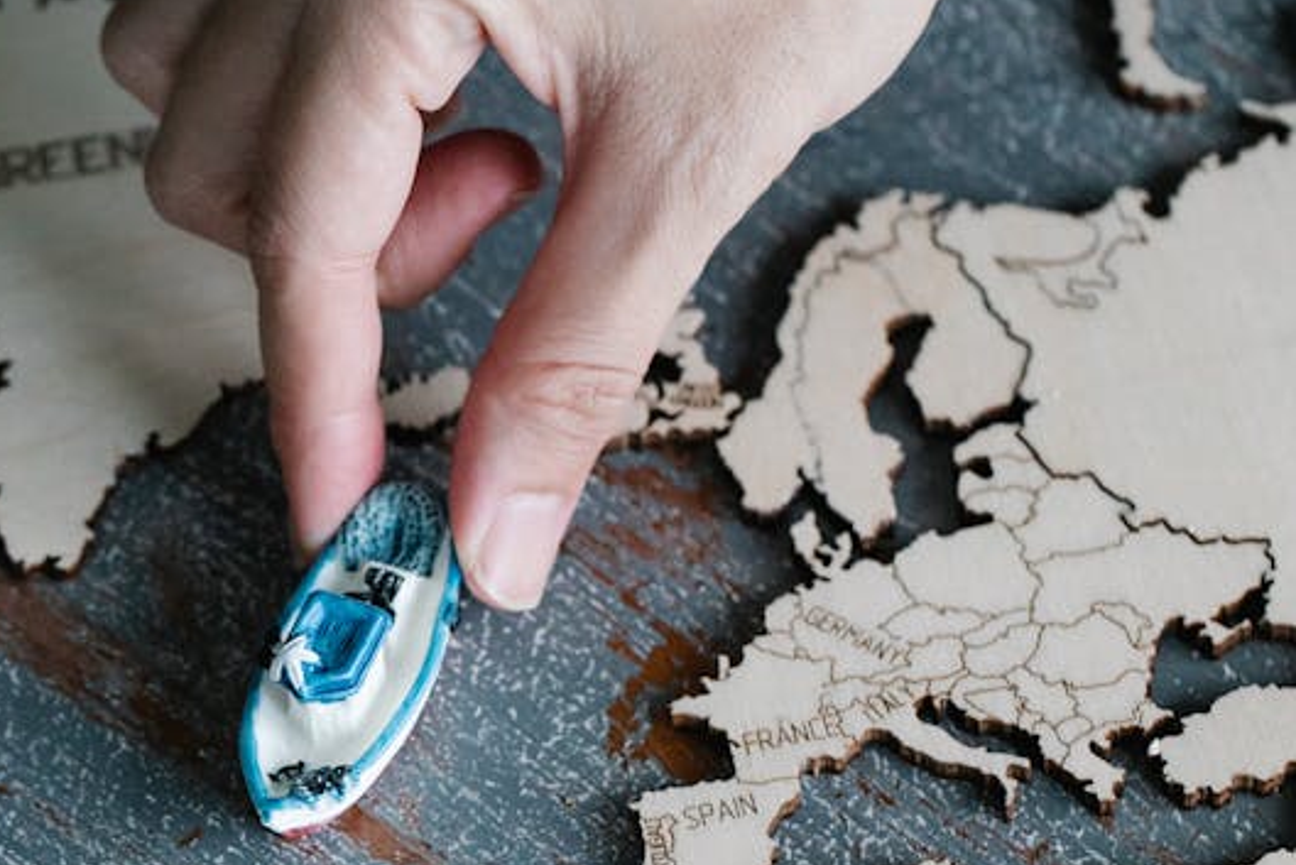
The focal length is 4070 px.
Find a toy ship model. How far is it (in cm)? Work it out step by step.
Position in the image: (351, 657)
Edge pixels: (275, 829), (427, 488)
Apparent span = sqrt((427 - 275)^2 + (829 - 488)^2) = 373 px
Physical span ≈ 4.8 cm
Distance = focal length * physical span / apparent span = 4070 * 4.8 / 373 = 52.4 cm
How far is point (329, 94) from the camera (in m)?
0.51
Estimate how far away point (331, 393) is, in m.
0.53
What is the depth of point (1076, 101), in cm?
59.8
